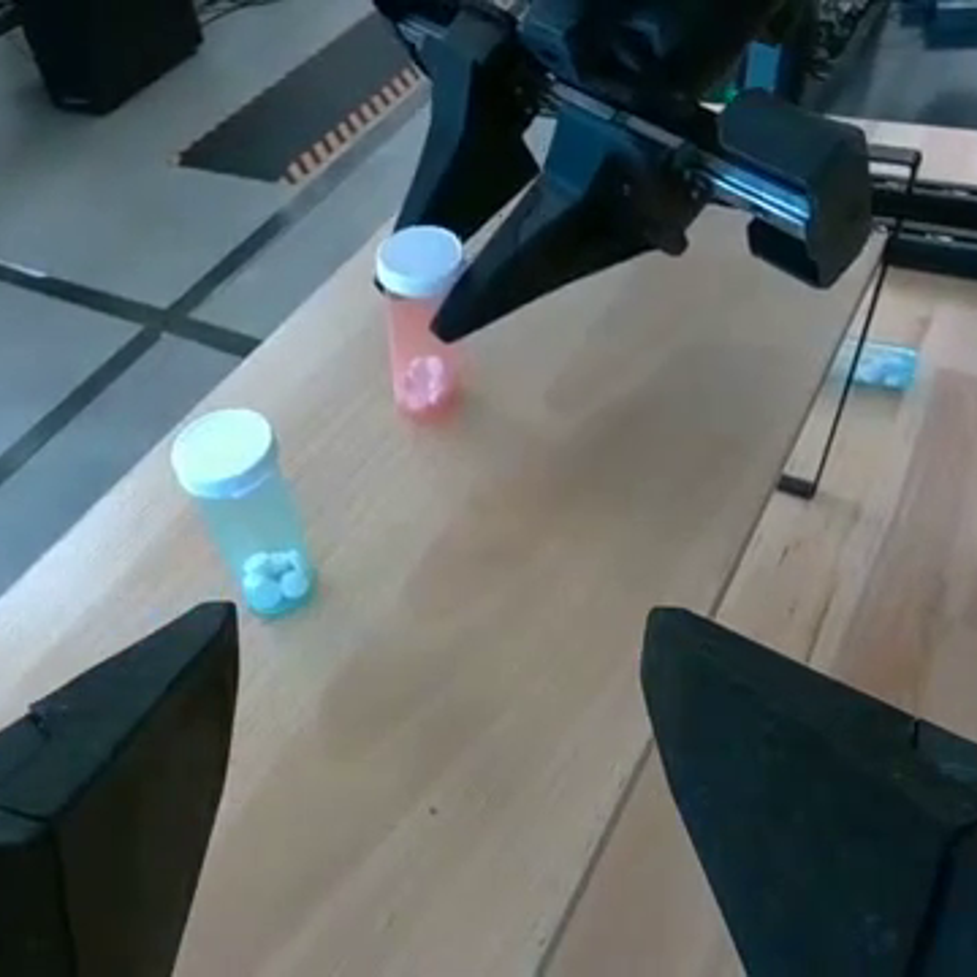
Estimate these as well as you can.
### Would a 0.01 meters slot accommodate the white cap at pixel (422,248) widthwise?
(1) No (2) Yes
(1) No

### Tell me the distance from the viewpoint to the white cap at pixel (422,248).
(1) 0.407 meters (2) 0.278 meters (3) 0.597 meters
(2) 0.278 meters

